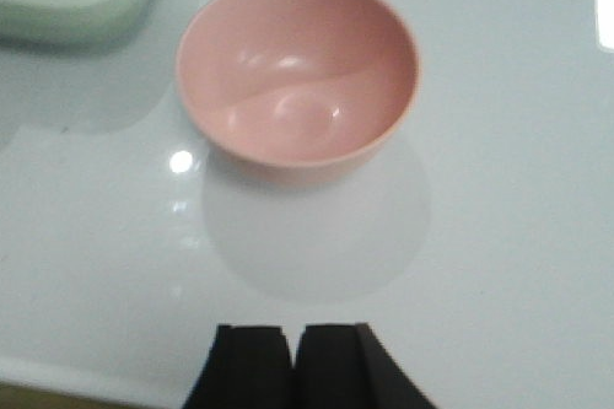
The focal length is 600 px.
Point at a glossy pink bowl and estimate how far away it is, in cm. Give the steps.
Position in the image: (299, 64)
Opposite edges: (206, 5), (385, 136)
Apparent size = √((385 − 206)² + (136 − 5)²) = 222 px
Real size ≈ 12.8 cm
Depth = focal length × real size ÷ apparent size = 600 × 12.8 ÷ 222 = 34.6 cm
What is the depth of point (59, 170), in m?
0.37
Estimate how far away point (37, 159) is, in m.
0.37
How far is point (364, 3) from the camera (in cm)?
35.3
